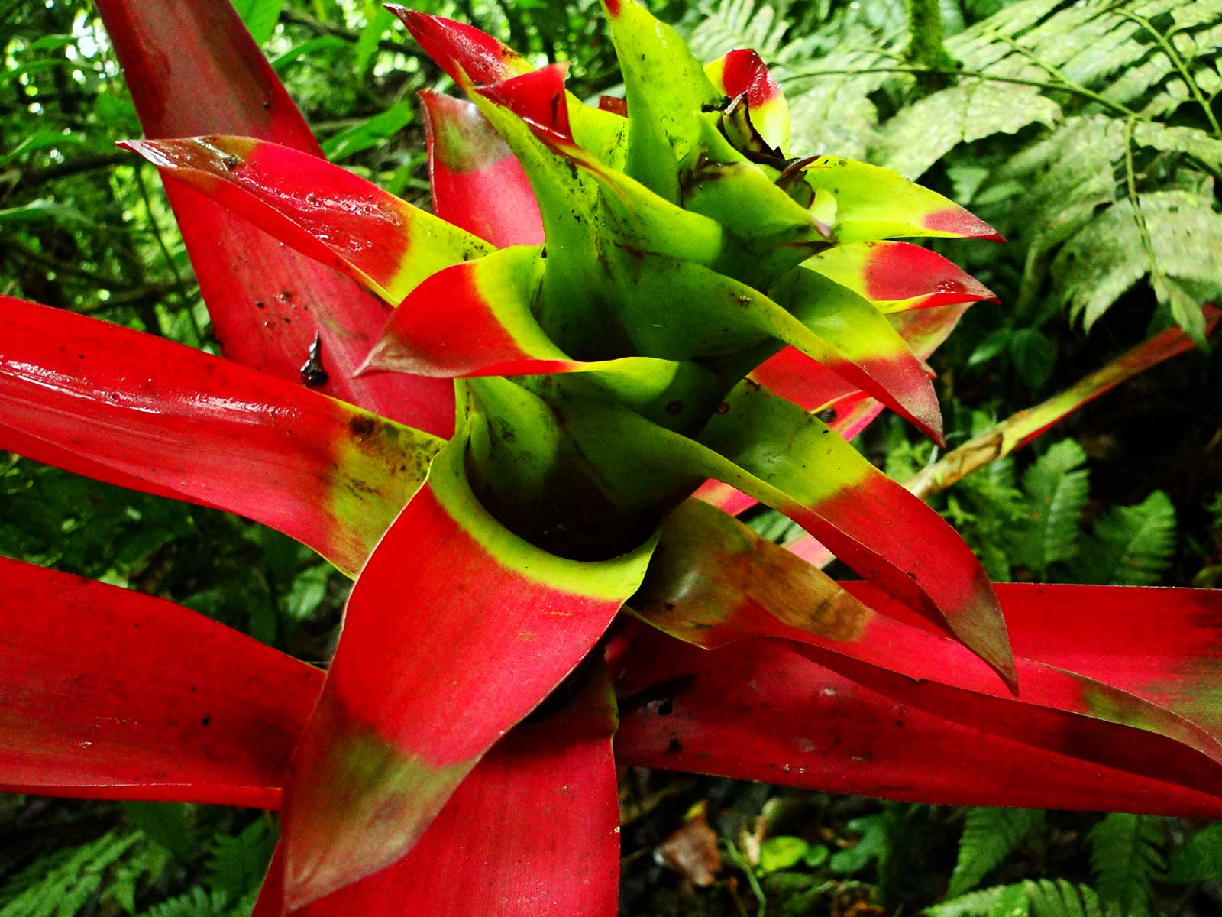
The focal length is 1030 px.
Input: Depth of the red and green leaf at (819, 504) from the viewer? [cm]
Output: 23.5 centimetres
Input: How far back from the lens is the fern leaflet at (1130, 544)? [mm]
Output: 442 millimetres
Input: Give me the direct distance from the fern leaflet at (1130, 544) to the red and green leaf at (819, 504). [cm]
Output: 27.3 centimetres
